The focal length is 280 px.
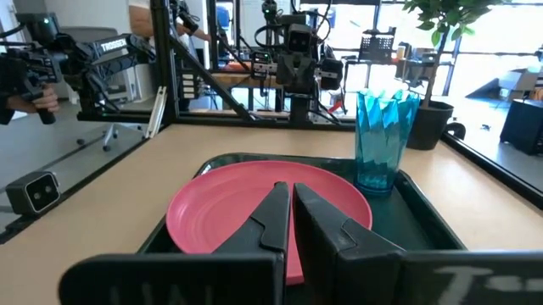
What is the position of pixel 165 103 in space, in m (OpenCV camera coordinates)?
(-0.296, -0.140, 0.770)

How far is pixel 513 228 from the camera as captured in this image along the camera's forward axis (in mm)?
380

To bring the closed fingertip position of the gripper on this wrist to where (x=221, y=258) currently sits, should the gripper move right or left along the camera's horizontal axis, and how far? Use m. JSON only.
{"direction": "left", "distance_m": 0.017}

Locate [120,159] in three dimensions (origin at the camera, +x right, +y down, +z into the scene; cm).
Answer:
(-31.4, 1.3, 57.3)

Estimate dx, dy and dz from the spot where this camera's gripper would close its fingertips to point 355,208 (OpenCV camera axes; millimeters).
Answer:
(102, 54, 249)

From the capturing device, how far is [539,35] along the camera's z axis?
4.355 meters

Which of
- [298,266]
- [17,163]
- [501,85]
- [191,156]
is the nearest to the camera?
[298,266]

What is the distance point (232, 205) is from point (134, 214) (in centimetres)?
14.2

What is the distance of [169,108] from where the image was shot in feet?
2.606

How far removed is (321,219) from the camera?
7.2 cm

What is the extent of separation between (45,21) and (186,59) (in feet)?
1.064

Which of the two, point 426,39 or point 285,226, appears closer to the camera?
point 285,226

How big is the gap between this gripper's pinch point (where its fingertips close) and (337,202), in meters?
0.300

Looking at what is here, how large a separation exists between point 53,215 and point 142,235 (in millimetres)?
149

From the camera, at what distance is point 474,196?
0.456 m

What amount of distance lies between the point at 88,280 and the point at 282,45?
0.609 metres

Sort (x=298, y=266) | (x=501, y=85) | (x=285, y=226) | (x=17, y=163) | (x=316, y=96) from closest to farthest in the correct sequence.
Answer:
(x=285, y=226) → (x=298, y=266) → (x=316, y=96) → (x=17, y=163) → (x=501, y=85)

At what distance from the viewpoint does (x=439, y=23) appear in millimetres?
565

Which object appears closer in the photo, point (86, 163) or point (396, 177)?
point (396, 177)

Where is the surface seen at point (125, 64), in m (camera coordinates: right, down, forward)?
(-0.430, -0.264, 0.812)

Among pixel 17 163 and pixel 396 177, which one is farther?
pixel 17 163

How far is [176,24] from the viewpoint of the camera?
29.34 inches

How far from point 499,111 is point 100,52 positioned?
5.885 metres

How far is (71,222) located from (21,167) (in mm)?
3148

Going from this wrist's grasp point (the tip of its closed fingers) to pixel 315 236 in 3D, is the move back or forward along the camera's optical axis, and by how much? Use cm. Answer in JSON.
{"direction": "back", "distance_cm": 3.8}

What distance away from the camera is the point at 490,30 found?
4494 mm

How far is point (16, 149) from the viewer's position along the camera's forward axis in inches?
120.06
